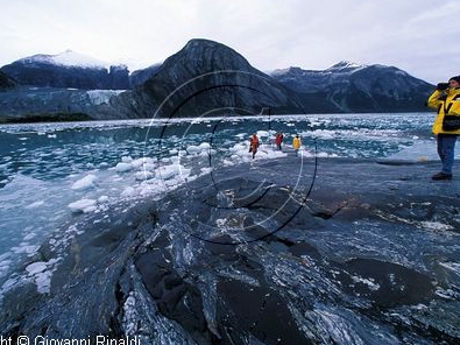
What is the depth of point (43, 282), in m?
3.760
